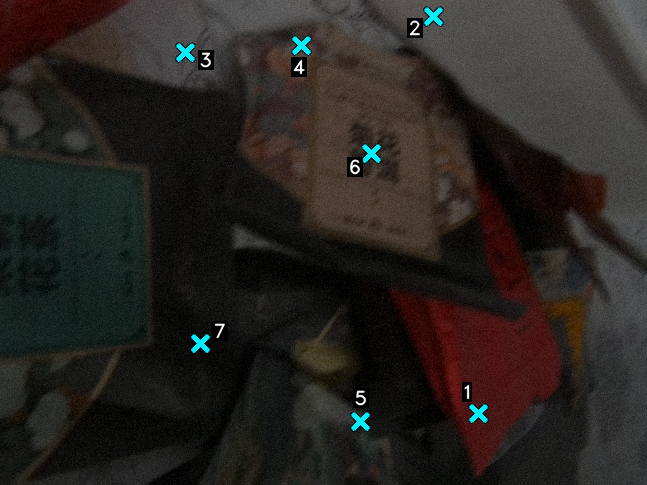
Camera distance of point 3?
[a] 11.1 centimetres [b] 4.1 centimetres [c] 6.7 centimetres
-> [a]
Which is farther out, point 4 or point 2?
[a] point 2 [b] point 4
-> [a]
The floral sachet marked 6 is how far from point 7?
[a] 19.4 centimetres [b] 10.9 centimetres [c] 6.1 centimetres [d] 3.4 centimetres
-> [c]
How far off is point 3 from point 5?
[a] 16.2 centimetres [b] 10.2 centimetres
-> [b]
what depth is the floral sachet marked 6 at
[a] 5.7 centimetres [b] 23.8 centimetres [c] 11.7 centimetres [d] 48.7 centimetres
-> [c]
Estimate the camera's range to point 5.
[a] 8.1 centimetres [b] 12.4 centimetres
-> [b]
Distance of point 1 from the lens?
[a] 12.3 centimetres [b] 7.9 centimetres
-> [a]
